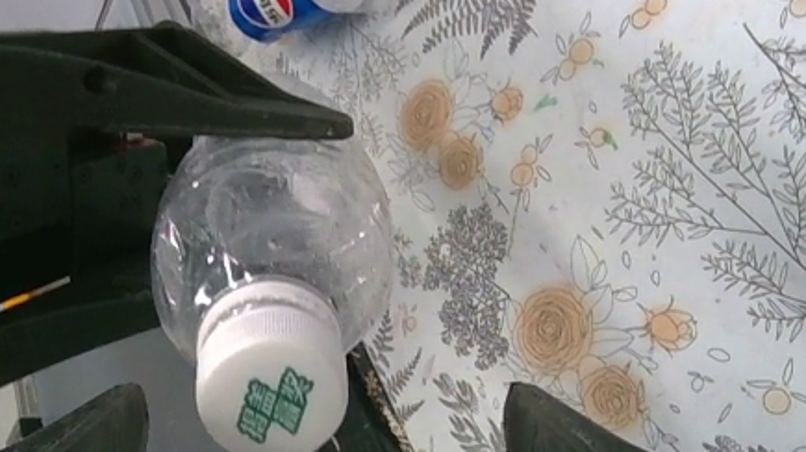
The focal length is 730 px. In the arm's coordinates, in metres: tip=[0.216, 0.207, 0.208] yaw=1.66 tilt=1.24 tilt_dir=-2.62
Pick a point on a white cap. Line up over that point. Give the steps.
White cap: at (271, 375)
Going straight down, the gripper lands at: (325, 398)
Offset right in the picture ≈ 0.002 m
Offset up in the picture ≈ 0.004 m
Picture right, in the arm's axes = (cos(yaw), sin(yaw)) = (cos(1.66), sin(1.66)) = (-0.089, 0.996)
Picture up, in the arm's axes = (-sin(yaw), cos(yaw)) = (-0.996, -0.089)
Move = offset right × picture right + offset up × picture up = 0.002 × (-0.089, 0.996) + 0.004 × (-0.996, -0.089) = (-0.004, 0.002) m
Target = tip + move = (0.216, 0.207) + (-0.004, 0.002) = (0.212, 0.209) m
Distance to move = √((-0.004)² + 0.002²) = 0.004 m
Lined up before moving (within 0.02 m)? 0.004 < 0.02, so yes
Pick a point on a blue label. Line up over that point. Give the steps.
Blue label: at (271, 8)
Going straight down, the gripper lands at: (325, 398)
Offset right in the picture ≈ -0.223 m
Offset up in the picture ≈ 0.245 m
Picture right, in the arm's axes = (cos(yaw), sin(yaw)) = (cos(1.66), sin(1.66)) = (-0.089, 0.996)
Picture up, in the arm's axes = (-sin(yaw), cos(yaw)) = (-0.996, -0.089)
Move = offset right × picture right + offset up × picture up = -0.223 × (-0.089, 0.996) + 0.245 × (-0.996, -0.089) = (-0.224, -0.244) m
Target = tip + move = (0.216, 0.207) + (-0.224, -0.244) = (-0.008, -0.037) m
Distance to move = √((-0.224)² + (-0.244)²) = 0.331 m
Lined up before moving (within 0.02 m)? 0.331 ≥ 0.02, so no
